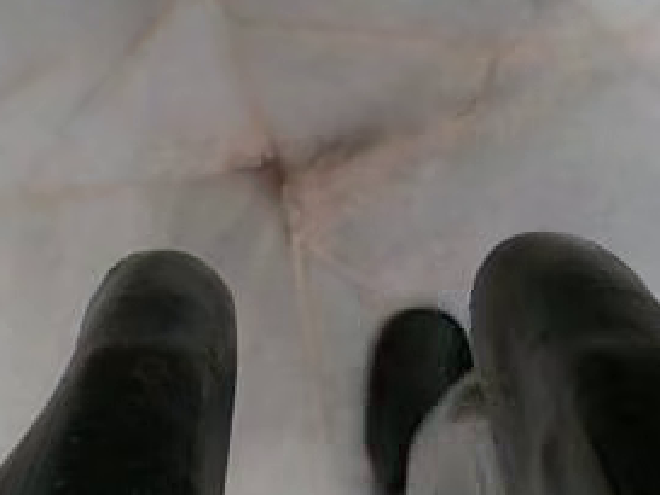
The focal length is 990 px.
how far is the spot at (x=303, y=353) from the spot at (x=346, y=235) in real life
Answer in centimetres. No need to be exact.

8

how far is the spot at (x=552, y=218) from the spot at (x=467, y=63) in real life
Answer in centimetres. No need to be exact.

11

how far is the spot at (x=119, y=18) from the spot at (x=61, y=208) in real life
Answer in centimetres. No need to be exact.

13

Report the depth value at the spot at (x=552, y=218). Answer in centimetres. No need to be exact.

64

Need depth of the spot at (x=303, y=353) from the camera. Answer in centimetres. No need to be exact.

63

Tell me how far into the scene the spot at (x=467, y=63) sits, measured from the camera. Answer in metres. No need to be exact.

0.64

